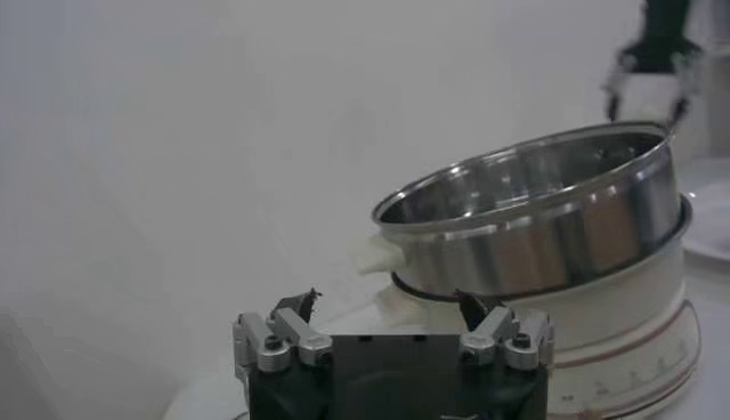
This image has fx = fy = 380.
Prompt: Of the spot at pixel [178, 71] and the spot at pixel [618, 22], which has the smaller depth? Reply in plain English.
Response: That's the spot at pixel [178, 71].

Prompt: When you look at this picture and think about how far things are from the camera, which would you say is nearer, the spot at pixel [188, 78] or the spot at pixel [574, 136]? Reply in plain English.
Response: The spot at pixel [574, 136] is nearer the lens.

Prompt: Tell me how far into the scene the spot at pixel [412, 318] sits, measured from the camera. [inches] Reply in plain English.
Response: Roughly 14.7 inches from the viewpoint.

